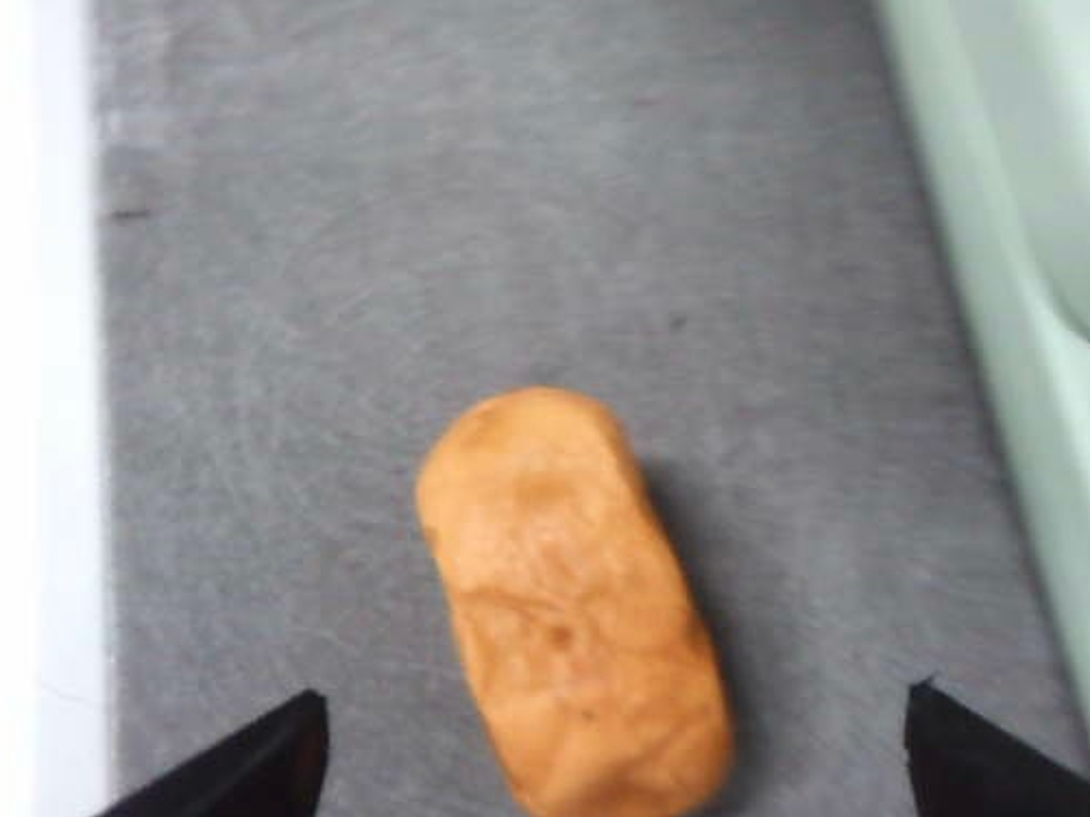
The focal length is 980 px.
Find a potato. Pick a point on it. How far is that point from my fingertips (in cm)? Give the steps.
Where the fingertips would meet: at (624, 720), depth ≈ 12.3 cm
Potato: at (583, 641), depth ≈ 18.5 cm
Forward = object depth - fingertip depth = 18.5 - 12.3 = 6.2 cm
Right of the fingertips ≈ -0.7 cm
Down from the fingertips ≈ 0.0 cm
Total distance = √(forward² + right² + down²) = √(6.2² + (-0.7)² + 0.0²) = 6.2 cm
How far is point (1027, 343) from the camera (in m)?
0.21
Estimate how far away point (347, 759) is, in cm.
22.2
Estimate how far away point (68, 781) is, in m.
0.22
